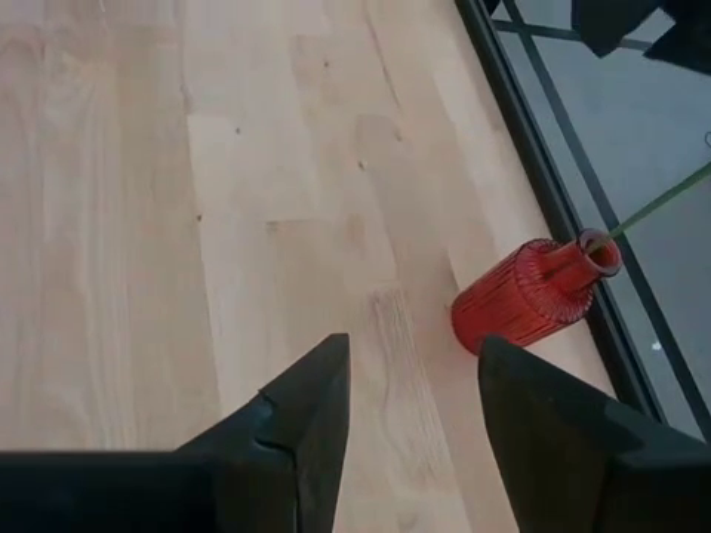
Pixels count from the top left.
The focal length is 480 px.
Measured from the camera, the closer of the spot at pixel column 467, row 320 and the spot at pixel column 196, row 372 is the spot at pixel column 196, row 372.
From the lens, the spot at pixel column 256, row 245 is about 34.3 cm away.
Measured in 3D, the distance from the spot at pixel column 467, row 320 to the spot at pixel column 335, row 86 is 24.0 cm.
The spot at pixel column 142, row 440 is at a depth of 27.3 cm.
The distance from the camera to the spot at pixel column 615, row 136 is 197.0 cm.
Going straight from the spot at pixel column 196, row 372 to the spot at pixel column 397, row 341 covers 13.7 cm.
